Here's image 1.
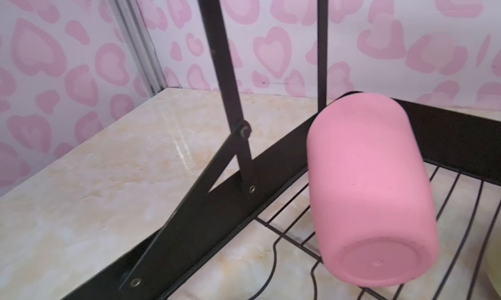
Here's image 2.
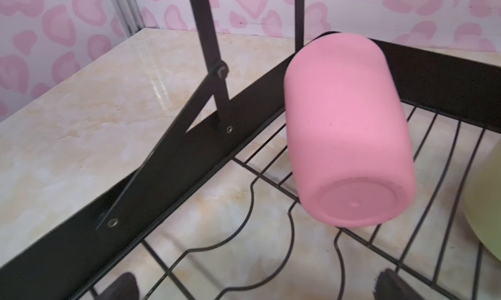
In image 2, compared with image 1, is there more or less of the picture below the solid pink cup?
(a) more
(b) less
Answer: a
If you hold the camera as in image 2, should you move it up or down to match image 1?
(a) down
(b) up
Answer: b
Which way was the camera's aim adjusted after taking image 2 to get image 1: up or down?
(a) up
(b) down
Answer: a
